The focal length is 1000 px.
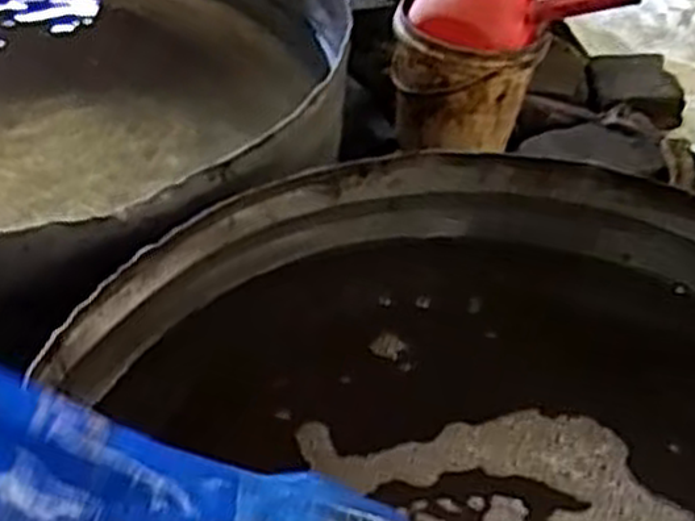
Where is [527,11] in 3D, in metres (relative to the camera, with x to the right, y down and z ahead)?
(0.211, -0.293, 1.158)

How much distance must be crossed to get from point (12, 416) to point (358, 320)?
0.36m

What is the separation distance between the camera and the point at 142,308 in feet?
2.10

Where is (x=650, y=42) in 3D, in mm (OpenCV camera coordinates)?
(485, -348, 1578)

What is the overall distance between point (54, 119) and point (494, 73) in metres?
0.50

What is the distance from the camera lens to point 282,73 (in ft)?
3.42

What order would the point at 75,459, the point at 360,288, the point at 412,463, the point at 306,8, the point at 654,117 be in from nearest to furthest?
the point at 75,459, the point at 412,463, the point at 360,288, the point at 306,8, the point at 654,117

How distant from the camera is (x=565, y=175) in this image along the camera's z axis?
2.368 ft

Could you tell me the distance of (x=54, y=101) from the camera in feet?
3.04

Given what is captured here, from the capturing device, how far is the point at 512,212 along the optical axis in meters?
0.75

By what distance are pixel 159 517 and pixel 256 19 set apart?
77.5cm

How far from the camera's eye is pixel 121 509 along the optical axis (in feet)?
1.21

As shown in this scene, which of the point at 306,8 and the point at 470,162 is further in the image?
the point at 306,8

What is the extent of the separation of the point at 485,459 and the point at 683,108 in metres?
0.93

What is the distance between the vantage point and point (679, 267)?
72.4 centimetres

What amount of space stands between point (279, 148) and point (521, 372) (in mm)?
242

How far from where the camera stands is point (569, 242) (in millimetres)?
751

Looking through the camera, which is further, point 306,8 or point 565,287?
point 306,8

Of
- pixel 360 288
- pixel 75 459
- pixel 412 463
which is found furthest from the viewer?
pixel 360 288

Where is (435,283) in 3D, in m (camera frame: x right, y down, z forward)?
(0.065, 0.017, 0.736)

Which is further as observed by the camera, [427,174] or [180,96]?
[180,96]

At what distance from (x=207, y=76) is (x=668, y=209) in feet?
1.60

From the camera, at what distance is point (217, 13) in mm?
1094
